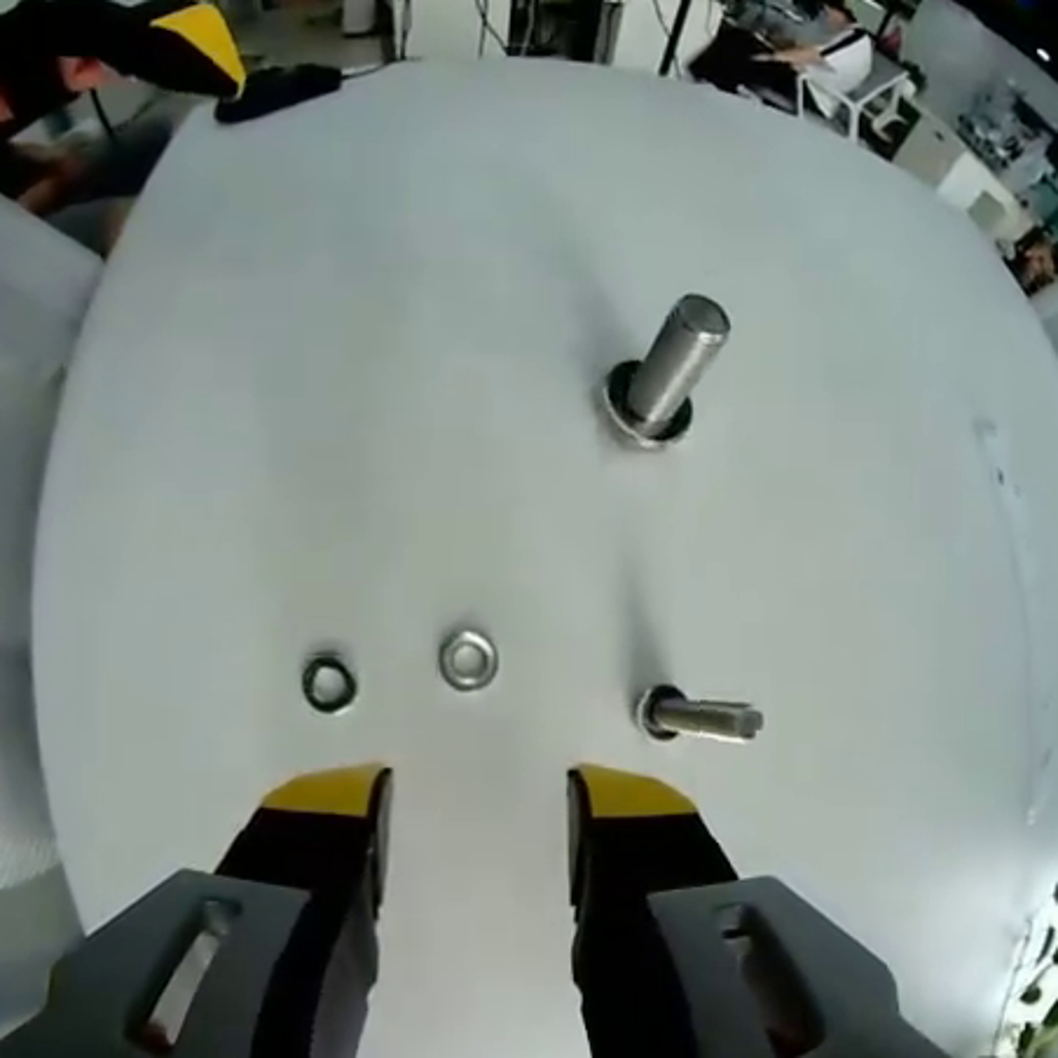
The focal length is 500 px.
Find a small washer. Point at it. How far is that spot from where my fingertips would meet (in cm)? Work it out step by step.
Where the fingertips would meet: pixel (473, 779), depth ~ 12.5 cm
Small washer: pixel (466, 658), depth ~ 15.8 cm
Ahead = object depth - fingertip depth = 15.8 - 12.5 = 3.3 cm
Right of the fingertips ~ -0.1 cm
Down from the fingertips ~ -2.7 cm
Straight-line distance = sqrt(ahead**2 + right**2 + down**2) = sqrt(3.3**2 + (-0.1)**2 + (-2.7)**2) = 4.3 cm
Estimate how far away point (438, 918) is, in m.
0.134
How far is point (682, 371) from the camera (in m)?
0.136
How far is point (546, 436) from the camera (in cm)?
17.9
